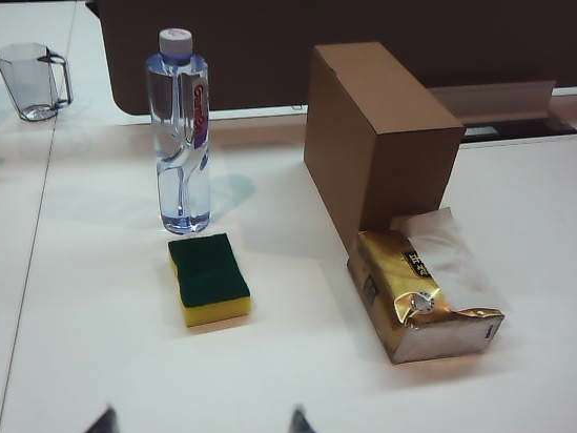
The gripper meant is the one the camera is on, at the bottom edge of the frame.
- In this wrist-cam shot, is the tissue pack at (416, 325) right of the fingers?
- Yes.
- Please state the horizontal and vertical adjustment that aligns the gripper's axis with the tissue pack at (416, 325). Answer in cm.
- Right by 15.7 centimetres, down by 20.0 centimetres.
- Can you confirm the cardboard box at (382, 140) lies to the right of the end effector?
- Yes.
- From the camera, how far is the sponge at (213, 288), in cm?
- 49.2 centimetres.
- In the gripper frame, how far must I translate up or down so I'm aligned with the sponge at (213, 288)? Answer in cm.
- Down by 20.6 centimetres.
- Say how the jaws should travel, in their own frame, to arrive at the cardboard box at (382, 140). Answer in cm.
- Right by 13.3 centimetres, down by 6.2 centimetres, forward by 38.5 centimetres.
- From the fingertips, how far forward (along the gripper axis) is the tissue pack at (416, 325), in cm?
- 27.6 centimetres.
